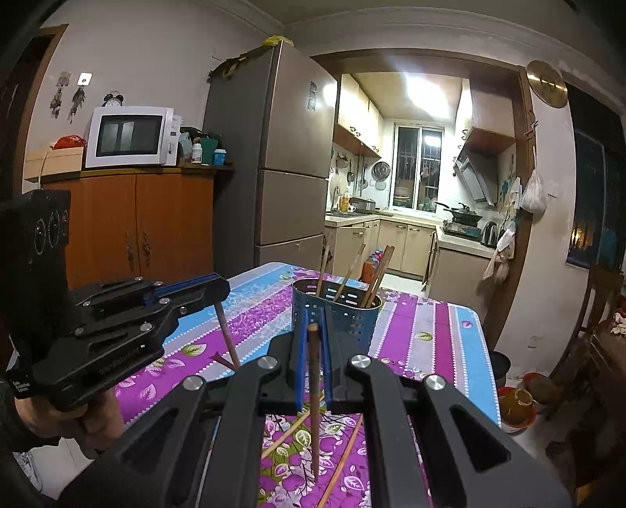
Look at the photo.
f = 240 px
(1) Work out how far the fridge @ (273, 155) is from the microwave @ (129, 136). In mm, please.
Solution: 635 mm
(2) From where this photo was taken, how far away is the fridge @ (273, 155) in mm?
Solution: 992 mm
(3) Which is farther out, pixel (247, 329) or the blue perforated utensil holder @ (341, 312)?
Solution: Pixel (247, 329)
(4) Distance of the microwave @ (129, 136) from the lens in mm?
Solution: 607 mm
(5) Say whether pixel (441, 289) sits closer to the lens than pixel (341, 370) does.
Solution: No
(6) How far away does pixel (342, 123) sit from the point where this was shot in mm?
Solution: 1939 mm
